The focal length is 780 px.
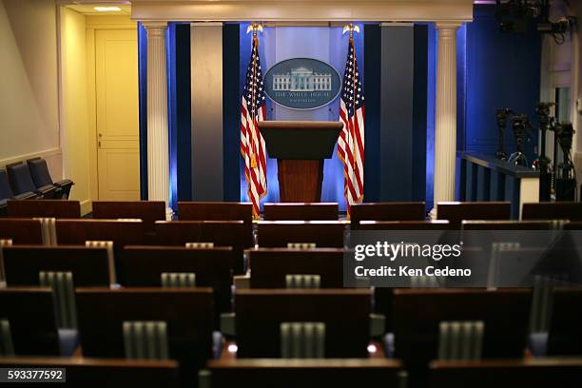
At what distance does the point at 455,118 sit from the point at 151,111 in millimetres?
3875

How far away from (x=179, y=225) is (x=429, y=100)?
6.96m

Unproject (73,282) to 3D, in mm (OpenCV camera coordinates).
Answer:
(-1050, 430, 3773)

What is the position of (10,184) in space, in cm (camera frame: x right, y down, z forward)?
(-309, -11, 862)

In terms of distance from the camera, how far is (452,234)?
15.7 feet

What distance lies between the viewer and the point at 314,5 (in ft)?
31.9

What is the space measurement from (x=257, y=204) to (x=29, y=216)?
474 cm

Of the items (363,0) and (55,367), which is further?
(363,0)

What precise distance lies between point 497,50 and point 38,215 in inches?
281

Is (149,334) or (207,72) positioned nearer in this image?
(149,334)

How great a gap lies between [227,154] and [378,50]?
2.50m

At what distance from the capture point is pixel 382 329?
3693mm

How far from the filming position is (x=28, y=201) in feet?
19.4

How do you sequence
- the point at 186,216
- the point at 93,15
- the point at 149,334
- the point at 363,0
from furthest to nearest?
the point at 93,15 > the point at 363,0 > the point at 186,216 > the point at 149,334

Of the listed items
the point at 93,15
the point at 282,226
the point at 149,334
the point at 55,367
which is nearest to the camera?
the point at 55,367

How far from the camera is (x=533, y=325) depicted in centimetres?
366

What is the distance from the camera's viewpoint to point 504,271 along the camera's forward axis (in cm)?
392

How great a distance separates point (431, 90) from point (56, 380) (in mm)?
9312

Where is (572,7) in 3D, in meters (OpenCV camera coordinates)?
(3.72, -2.47, 10.31)

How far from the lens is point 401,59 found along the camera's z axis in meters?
10.6

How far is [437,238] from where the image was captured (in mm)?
4688

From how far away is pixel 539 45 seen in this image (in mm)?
10773

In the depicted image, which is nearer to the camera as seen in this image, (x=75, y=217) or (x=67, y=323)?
(x=67, y=323)
